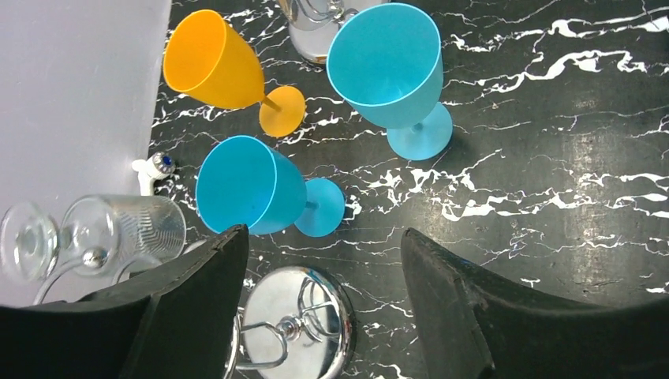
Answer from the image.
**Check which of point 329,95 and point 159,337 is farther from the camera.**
point 329,95

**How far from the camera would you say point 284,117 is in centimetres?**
47.5

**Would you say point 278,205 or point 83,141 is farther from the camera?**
point 83,141

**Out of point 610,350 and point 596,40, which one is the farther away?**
point 596,40

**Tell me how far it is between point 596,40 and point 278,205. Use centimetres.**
35.3

